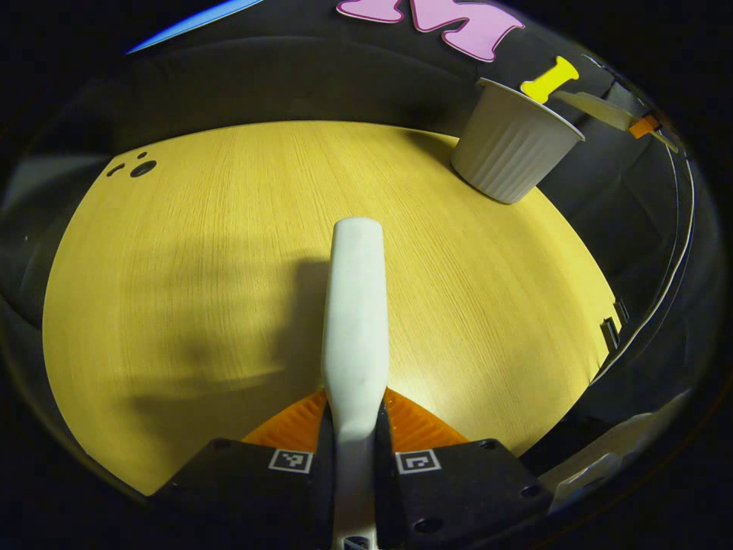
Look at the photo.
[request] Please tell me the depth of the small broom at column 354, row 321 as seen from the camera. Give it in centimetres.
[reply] 11.8 centimetres
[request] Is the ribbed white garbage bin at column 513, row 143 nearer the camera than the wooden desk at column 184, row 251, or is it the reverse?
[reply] the wooden desk
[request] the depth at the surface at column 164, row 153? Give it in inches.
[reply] 10.8 inches
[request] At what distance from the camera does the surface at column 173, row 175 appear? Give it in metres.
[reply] 0.249 metres
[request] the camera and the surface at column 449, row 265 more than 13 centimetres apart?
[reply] yes
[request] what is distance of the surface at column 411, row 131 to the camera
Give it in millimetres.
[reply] 469 millimetres
